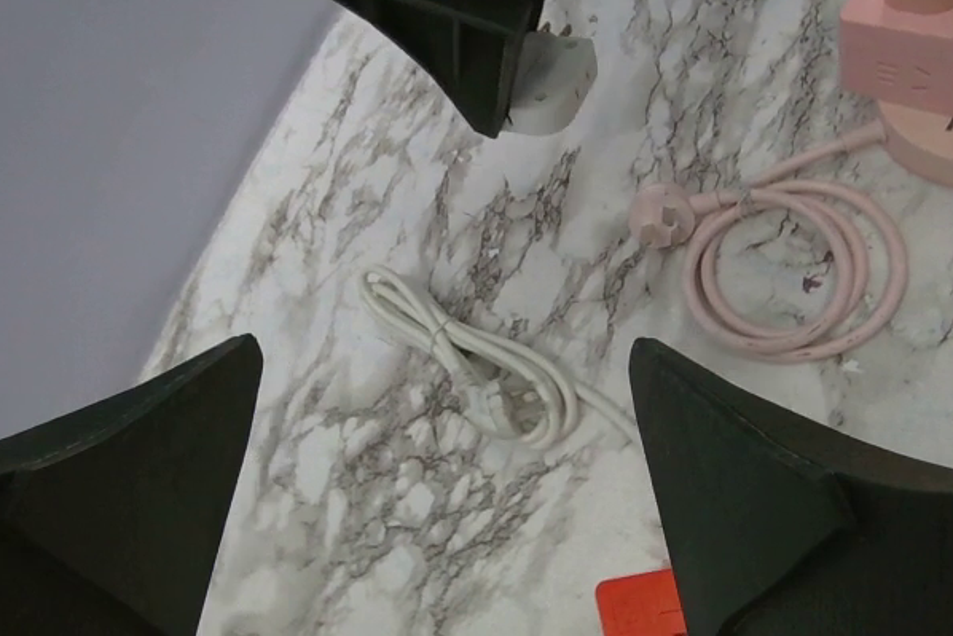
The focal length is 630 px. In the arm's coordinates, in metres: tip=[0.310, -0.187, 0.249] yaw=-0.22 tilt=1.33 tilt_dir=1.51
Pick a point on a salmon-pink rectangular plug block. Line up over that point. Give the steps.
Salmon-pink rectangular plug block: pixel (907, 42)
Going straight down, the gripper lands at: (690, 459)
Error right in the picture ~ 0.132 m
Error up in the picture ~ 0.151 m
Picture right, in the arm's axes = (cos(yaw), sin(yaw)) = (cos(-0.22), sin(-0.22)) = (0.976, -0.218)
Picture up, in the arm's axes = (-sin(yaw), cos(yaw)) = (0.218, 0.976)
Move = error right * picture right + error up * picture up = 0.132 * (0.976, -0.218) + 0.151 * (0.218, 0.976) = (0.162, 0.119) m
Target = tip + move = (0.310, -0.187) + (0.162, 0.119) = (0.472, -0.068) m
Length of the move = sqrt(0.162**2 + 0.119**2) = 0.201 m
Lined up before moving (within 0.02 m)? 0.201 >= 0.02, so no
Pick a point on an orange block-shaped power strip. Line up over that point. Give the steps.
Orange block-shaped power strip: pixel (638, 608)
Going straight down, the gripper lands at: (690, 459)
Error right in the picture ~ -0.006 m
Error up in the picture ~ -0.064 m
Picture right, in the arm's axes = (cos(yaw), sin(yaw)) = (cos(-0.22), sin(-0.22)) = (0.976, -0.218)
Picture up, in the arm's axes = (-sin(yaw), cos(yaw)) = (0.218, 0.976)
Move = error right * picture right + error up * picture up = -0.006 * (0.976, -0.218) + (-0.064) * (0.218, 0.976) = (-0.020, -0.061) m
Target = tip + move = (0.310, -0.187) + (-0.020, -0.061) = (0.290, -0.248) m
Length of the move = sqrt((-0.020)**2 + (-0.061)**2) = 0.064 m
Lined up before moving (within 0.02 m)? 0.064 >= 0.02, so no
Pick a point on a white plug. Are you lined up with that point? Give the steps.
White plug: pixel (556, 70)
Going straight down, the gripper lands at: (690, 459)
Error right in the picture ~ -0.007 m
Error up in the picture ~ 0.163 m
Picture right, in the arm's axes = (cos(yaw), sin(yaw)) = (cos(-0.22), sin(-0.22)) = (0.976, -0.218)
Picture up, in the arm's axes = (-sin(yaw), cos(yaw)) = (0.218, 0.976)
Move = error right * picture right + error up * picture up = -0.007 * (0.976, -0.218) + 0.163 * (0.218, 0.976) = (0.029, 0.161) m
Target = tip + move = (0.310, -0.187) + (0.029, 0.161) = (0.339, -0.026) m
Length of the move = sqrt(0.029**2 + 0.161**2) = 0.164 m
Lined up (within 0.02 m)? 0.164 >= 0.02, so no
